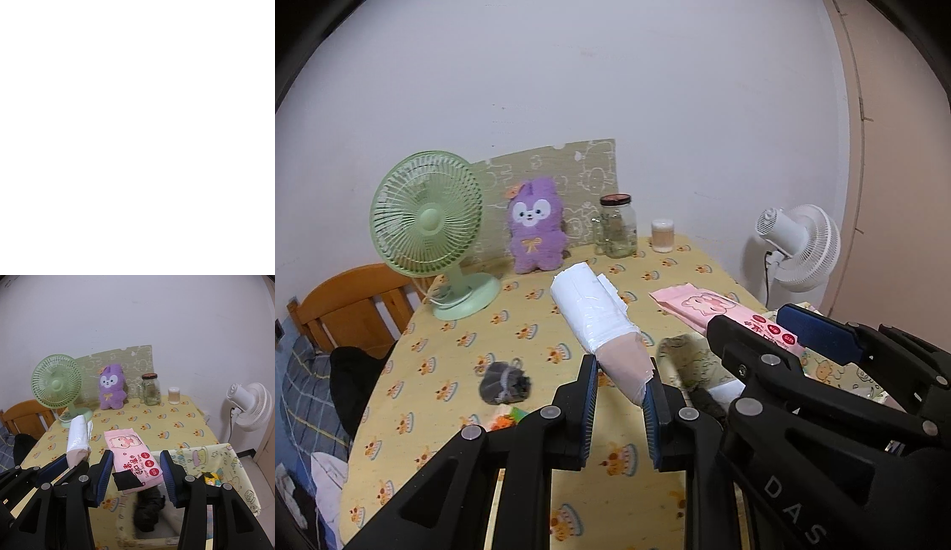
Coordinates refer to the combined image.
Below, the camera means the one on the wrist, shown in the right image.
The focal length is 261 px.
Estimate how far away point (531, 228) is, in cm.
54.0
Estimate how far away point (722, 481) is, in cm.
4.7
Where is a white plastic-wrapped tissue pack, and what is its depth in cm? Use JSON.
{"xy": [592, 309], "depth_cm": 13.4}
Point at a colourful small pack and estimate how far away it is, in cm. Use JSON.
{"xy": [510, 416], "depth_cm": 24.5}
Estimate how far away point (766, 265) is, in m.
0.685
